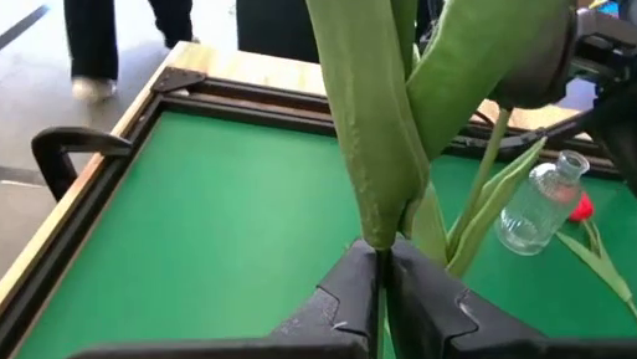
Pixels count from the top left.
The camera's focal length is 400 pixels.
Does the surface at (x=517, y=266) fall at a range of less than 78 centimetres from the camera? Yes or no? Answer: yes
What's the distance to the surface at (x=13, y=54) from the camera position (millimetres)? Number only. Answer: 1989
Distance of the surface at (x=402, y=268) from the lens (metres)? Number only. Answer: 0.082
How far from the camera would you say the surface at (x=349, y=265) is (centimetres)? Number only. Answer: 8.5
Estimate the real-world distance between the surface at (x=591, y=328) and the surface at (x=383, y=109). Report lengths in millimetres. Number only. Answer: 449
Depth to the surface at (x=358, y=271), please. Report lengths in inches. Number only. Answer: 3.2
